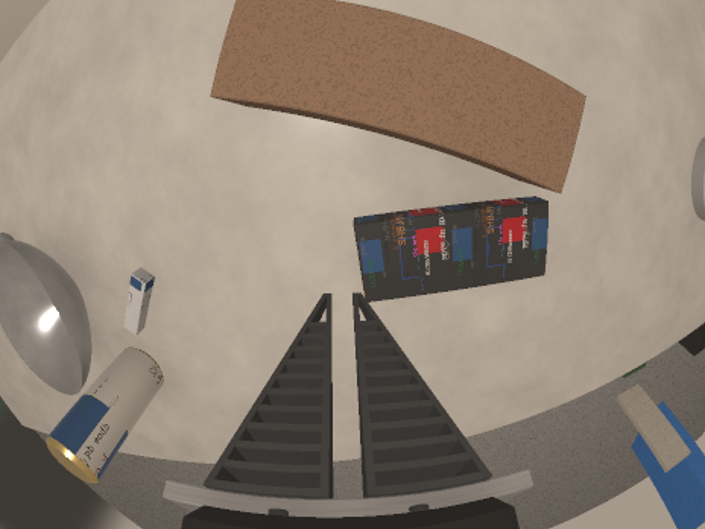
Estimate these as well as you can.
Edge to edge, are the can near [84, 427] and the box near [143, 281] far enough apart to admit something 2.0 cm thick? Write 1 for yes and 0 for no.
1

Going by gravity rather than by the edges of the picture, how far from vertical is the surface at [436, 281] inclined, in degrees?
about 90 deg

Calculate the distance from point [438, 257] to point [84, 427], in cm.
about 28.1 cm

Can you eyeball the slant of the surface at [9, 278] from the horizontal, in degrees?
about 54 deg

